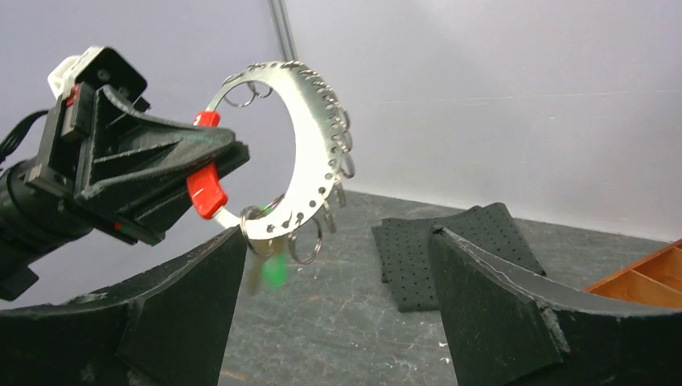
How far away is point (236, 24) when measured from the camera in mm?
800

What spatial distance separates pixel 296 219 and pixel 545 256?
56.2 centimetres

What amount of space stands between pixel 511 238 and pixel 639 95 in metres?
0.286

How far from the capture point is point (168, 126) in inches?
8.21

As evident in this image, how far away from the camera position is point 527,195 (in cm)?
69.0

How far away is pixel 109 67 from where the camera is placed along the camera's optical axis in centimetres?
26.3

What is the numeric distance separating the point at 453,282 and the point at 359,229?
0.664 metres

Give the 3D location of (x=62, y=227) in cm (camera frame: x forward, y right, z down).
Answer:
(21.6, -17.4, 2.1)

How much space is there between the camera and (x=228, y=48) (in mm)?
793

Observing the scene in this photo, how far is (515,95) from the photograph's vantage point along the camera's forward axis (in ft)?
2.069

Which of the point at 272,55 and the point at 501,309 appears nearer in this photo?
the point at 501,309

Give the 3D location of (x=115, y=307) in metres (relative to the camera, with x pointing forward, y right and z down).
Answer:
(0.065, -0.042, 0.021)

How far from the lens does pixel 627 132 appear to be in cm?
55.1

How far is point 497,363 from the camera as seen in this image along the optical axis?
84mm

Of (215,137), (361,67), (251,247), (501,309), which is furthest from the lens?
(361,67)

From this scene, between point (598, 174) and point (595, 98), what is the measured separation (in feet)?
0.434

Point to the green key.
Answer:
[273,272]

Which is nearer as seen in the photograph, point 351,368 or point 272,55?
point 351,368
